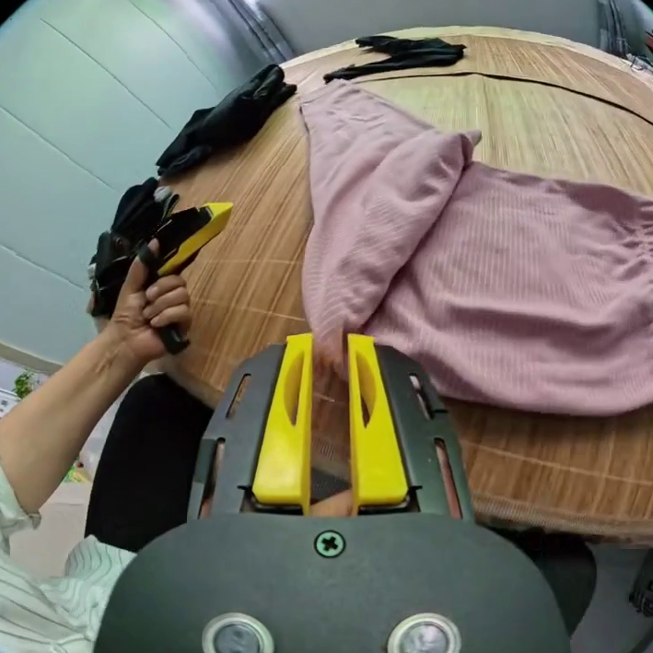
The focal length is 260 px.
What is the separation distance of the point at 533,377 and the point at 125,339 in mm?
397

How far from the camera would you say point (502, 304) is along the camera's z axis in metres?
0.167

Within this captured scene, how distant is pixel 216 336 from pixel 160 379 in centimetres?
14.0

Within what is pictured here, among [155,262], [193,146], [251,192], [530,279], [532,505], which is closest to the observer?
[532,505]

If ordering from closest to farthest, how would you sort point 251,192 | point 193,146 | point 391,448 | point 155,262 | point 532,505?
1. point 391,448
2. point 532,505
3. point 155,262
4. point 251,192
5. point 193,146

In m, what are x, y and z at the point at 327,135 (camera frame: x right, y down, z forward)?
(0.000, -0.354, 0.406)

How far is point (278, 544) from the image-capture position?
41 mm

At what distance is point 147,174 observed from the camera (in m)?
1.205

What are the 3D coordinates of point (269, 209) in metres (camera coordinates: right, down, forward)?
(-0.092, -0.189, 0.388)

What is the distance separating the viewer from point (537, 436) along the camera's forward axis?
14.0 centimetres

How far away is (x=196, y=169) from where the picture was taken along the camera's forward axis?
684mm

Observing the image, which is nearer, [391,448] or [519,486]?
[391,448]

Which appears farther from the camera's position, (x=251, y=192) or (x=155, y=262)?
(x=251, y=192)

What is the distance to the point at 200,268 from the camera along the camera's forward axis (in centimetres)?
41.1

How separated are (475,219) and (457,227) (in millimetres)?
21

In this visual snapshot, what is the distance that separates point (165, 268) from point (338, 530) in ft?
0.997

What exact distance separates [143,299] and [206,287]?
0.418ft

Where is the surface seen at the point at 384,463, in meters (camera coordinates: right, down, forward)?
(0.016, 0.038, 0.065)

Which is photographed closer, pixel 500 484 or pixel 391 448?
pixel 391 448

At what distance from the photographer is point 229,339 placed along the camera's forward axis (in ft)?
1.008

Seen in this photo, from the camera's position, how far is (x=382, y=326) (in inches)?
8.26

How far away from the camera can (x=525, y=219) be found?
18.3cm

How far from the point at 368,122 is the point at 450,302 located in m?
0.398
